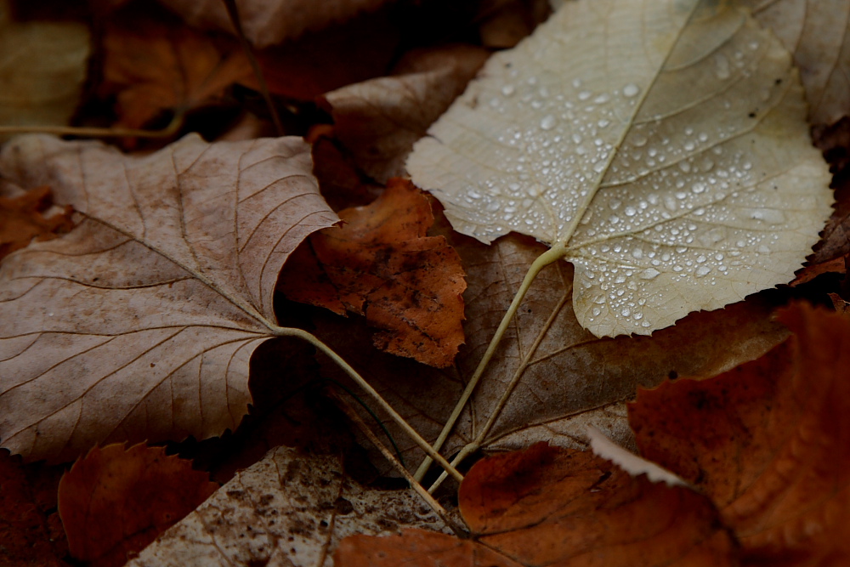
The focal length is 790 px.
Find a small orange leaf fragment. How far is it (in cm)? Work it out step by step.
Location: (387, 275)
Endpoints: (324, 229), (461, 330)
Size in pixels = sqrt((461 - 324)^2 + (330 - 229)^2) = 170 px
Actual size: about 3.2 cm
Distance = focal length * actual size / size in pixels = 790 * 3.2 / 170 = 14.9 cm
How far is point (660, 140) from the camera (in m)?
0.156
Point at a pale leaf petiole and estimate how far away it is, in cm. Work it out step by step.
Location: (491, 348)
Endpoints: (416, 479), (556, 244)
Size in pixels = sqrt((556 - 416)^2 + (479 - 244)^2) = 274 px
Actual size: about 4.9 cm
Distance = focal length * actual size / size in pixels = 790 * 4.9 / 274 = 14.1 cm
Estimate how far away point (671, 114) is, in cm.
15.7
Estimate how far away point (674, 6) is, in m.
0.163
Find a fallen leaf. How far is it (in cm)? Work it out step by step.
Location: (545, 360)
Endpoints: (327, 373), (786, 336)
Size in pixels = sqrt((786 - 327)^2 + (373 - 336)^2) = 460 px
Actual size: about 8.2 cm
Distance = focal length * actual size / size in pixels = 790 * 8.2 / 460 = 14.1 cm
